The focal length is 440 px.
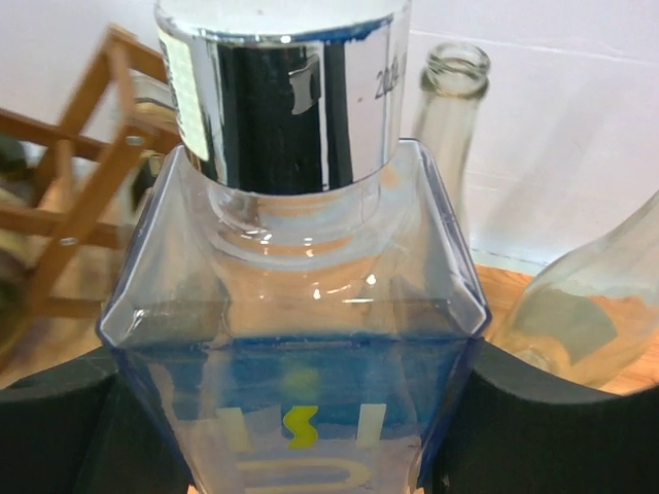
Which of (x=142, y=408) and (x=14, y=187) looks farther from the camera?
(x=14, y=187)

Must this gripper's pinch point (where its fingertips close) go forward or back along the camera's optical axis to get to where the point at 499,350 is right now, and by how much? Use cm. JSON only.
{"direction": "back", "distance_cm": 5.5}

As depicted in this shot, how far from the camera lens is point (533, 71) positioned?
0.34 m

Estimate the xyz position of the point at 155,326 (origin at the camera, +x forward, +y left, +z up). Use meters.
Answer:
(0.066, 0.026, -0.012)

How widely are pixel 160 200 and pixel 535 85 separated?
0.35m

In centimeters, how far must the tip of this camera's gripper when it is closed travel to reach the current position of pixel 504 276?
38.8

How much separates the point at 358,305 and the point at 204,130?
34 mm

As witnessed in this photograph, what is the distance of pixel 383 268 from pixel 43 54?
1.794ft

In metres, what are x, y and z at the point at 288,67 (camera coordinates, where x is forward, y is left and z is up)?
(0.054, 0.005, 0.022)

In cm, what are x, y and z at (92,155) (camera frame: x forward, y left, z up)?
(38.7, 21.0, 8.1)

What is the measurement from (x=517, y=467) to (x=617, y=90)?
1.183 feet

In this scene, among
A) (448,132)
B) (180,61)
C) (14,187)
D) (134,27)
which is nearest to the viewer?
(180,61)

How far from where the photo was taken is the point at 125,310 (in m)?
0.07

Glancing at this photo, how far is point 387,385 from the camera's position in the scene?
7.2cm

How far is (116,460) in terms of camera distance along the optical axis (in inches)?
3.04

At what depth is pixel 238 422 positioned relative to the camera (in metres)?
0.08

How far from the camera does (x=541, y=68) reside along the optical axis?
0.33 m

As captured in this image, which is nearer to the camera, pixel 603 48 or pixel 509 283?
pixel 603 48

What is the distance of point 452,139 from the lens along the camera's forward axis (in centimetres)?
23.0

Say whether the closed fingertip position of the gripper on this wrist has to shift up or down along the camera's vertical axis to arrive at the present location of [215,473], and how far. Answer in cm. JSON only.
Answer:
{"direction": "down", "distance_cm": 2.8}

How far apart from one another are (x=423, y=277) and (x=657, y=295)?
233 millimetres

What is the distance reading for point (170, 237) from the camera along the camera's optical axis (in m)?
0.08

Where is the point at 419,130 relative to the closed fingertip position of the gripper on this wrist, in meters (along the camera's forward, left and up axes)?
(0.088, -0.055, 0.081)

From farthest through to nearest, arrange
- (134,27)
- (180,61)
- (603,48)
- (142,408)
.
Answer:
1. (134,27)
2. (603,48)
3. (142,408)
4. (180,61)

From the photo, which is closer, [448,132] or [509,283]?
[448,132]

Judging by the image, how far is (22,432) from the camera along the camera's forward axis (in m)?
0.05
